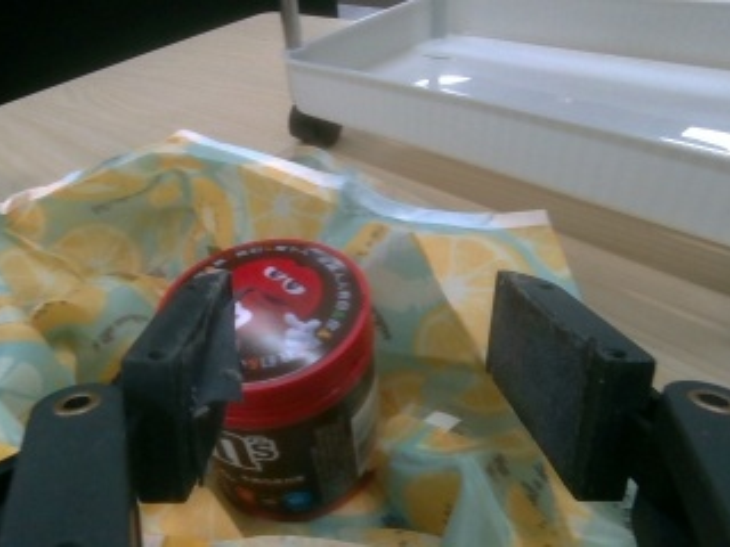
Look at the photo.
At what distance from the camera does the spot at pixel x=94, y=374 appear? I need it in centimetres.
About 20 cm
How far is it from the spot at pixel x=87, y=188 over to the white two-shelf trolley seen at x=576, y=103? I need it in centimetres.
About 30 cm
i need the depth for the red lid seen at x=299, y=368
I need it in centimetres.
About 13 cm
